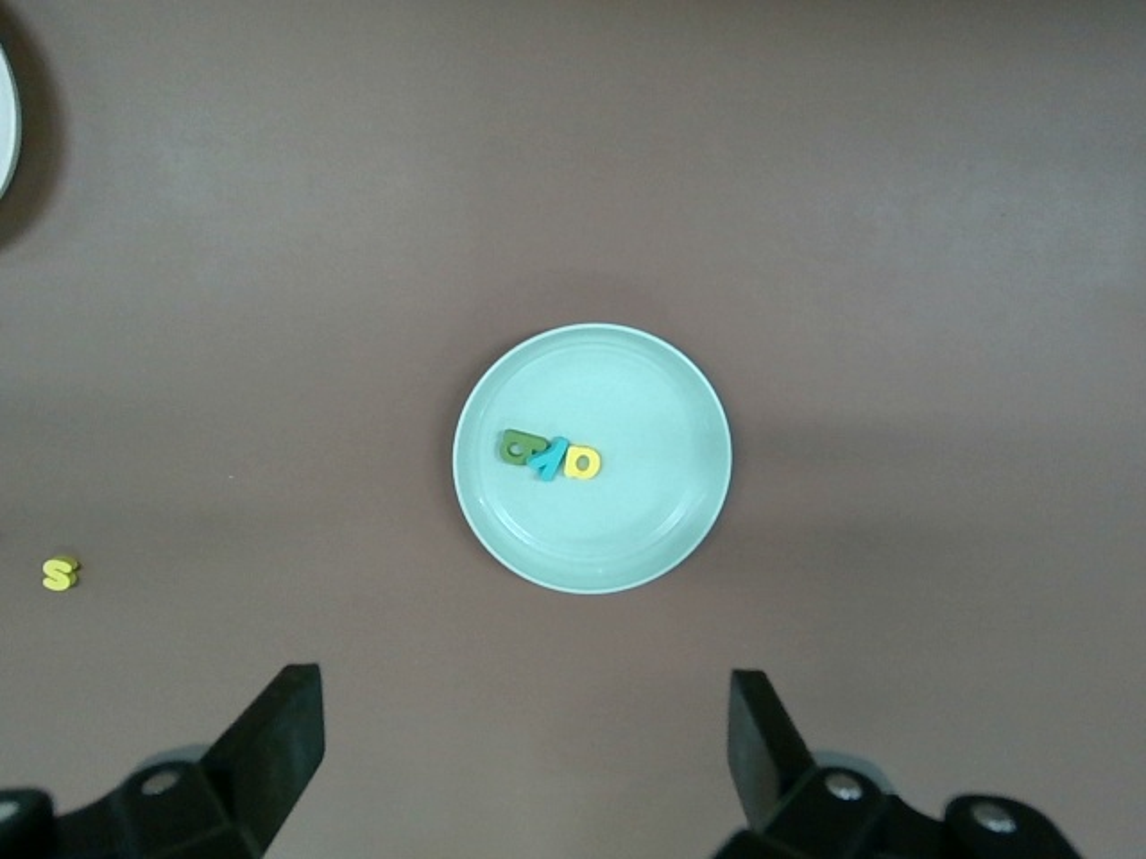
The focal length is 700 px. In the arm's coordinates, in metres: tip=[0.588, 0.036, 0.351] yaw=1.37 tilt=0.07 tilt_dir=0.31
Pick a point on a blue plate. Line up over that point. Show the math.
Blue plate: pixel (611, 389)
Going straight down, the gripper lands at: (541, 430)
Gap right in the image ~ 0.052 m
Gap up in the image ~ 0.029 m
Image right, in the arm's axes = (cos(yaw), sin(yaw)) = (cos(1.37), sin(1.37)) = (0.199, 0.980)
Image up, in the arm's axes = (-sin(yaw), cos(yaw)) = (-0.980, 0.199)
Move = gap right * image right + gap up * image up = 0.052 * (0.199, 0.980) + 0.029 * (-0.980, 0.199) = (-0.018, 0.057) m
Target = tip + move = (0.588, 0.036) + (-0.018, 0.057) = (0.570, 0.093) m
Distance to move = sqrt((-0.018)**2 + 0.057**2) = 0.060 m
Lined up to begin with (within 0.02 m)? 0.060 >= 0.02, so no
